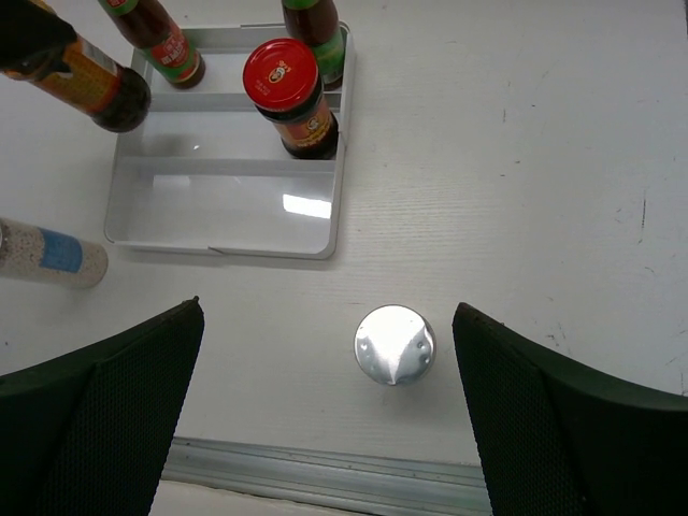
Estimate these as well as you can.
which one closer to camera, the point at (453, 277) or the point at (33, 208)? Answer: point at (453, 277)
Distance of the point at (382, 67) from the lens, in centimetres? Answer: 50
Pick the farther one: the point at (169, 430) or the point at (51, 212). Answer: point at (51, 212)
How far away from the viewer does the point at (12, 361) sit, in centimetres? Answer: 52
